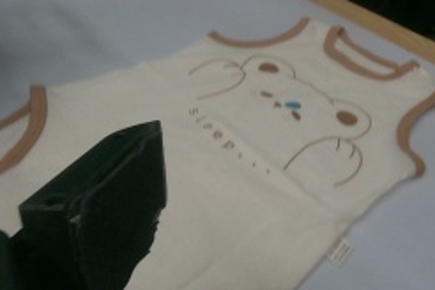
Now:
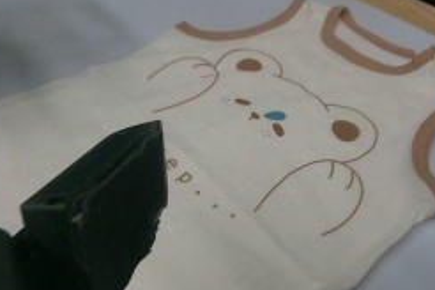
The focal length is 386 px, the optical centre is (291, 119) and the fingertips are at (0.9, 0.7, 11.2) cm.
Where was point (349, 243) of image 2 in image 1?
[354, 191]
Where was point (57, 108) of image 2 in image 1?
[122, 92]
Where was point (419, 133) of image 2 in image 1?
[402, 122]
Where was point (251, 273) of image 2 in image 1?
[284, 207]
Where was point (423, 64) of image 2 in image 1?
[404, 73]
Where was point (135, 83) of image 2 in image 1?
[179, 77]
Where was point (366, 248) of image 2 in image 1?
[366, 194]
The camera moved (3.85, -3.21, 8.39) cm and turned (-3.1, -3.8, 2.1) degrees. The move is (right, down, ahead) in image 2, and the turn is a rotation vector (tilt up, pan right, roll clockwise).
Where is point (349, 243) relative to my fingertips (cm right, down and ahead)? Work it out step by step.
In image 1: (354, 191)
Lens distortion: small
Corrected for the turn = (354, 191) rotated by (3.1, 3.8, -2.1) degrees = (382, 168)
Shift in y = 168 - 243 = -75 px
Pixels from centre = 168 - 119 = 49 px
Depth = (focal length * move down - pixels from centre * move ahead) / shift = (386 * (-3.21) - 49 * 8.39) / (-75) = (-1239.06 - 411.11) / (-75) = -1650.17 / (-75) = 22.0 cm
Right of the camera = (x - centre x) * depth / focal length = (349 - 291) * 22.0 / 386 = 3.3 cm
Down from the camera = (y - centre y) * depth / focal length = (243 - 119) * 22.0 / 386 = 7.1 cm
From the fingertips = (right, down, depth) - fingertips = (3.3, 7.1, 22.0) - (0.9, 0.7, 11.2) = (2.4, 6.4, 10.8) cm
Between the fingers? no
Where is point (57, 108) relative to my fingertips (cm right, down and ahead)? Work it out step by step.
In image 1: (122, 92)
Lens distortion: small
Corrected for the turn = (122, 92) rotated by (3.1, 3.8, -2.1) degrees = (150, 78)
Shift in x = 150 - 57 = 93 px
Pixels from centre = 150 - 291 = -141 px
Depth = (focal length * move right - pixels from centre * move ahead) / shift = (386 * 3.85 - (-141) * 8.39) / 93 = (1486.1 - (-1182.99)) / 93 = 2669.09 / 93 = 28.7 cm
Right of the camera = (x - centre x) * depth / focal length = (57 - 291) * 28.7 / 386 = -17.4 cm
Down from the camera = (y - centre y) * depth / focal length = (108 - 119) * 28.7 / 386 = -0.8 cm
From the fingertips = (right, down, depth) - fingertips = (-17.4, -0.8, 28.7) - (0.9, 0.7, 11.2) = (-18.3, -1.5, 17.5) cm
Between the fingers? no
